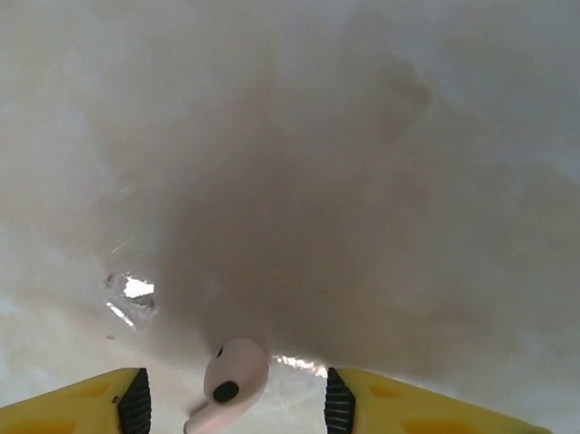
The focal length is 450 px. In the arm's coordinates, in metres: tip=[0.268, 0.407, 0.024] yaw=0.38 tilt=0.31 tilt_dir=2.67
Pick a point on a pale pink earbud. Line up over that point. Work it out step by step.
Pale pink earbud: pixel (238, 370)
Where the gripper would land: (238, 390)
Gap right in the image ≈ -0.001 m
Gap up in the image ≈ 0.004 m
Image right, in the arm's axes = (cos(yaw), sin(yaw)) = (cos(0.38), sin(0.38)) = (0.929, 0.371)
Image up, in the arm's axes = (-sin(yaw), cos(yaw)) = (-0.371, 0.929)
Move = gap right × image right + gap up × image up = -0.001 × (0.929, 0.371) + 0.004 × (-0.371, 0.929) = (-0.002, 0.003) m
Goal = tip + move = (0.268, 0.407) + (-0.002, 0.003) = (0.266, 0.410) m
Length of the move = √((-0.002)² + 0.003²) = 0.004 m
Lined up already (within 0.02 m)? 0.004 < 0.02, so yes
